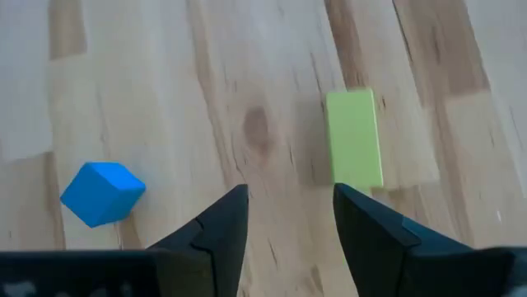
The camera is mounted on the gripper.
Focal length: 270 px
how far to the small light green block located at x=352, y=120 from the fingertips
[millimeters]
77 mm
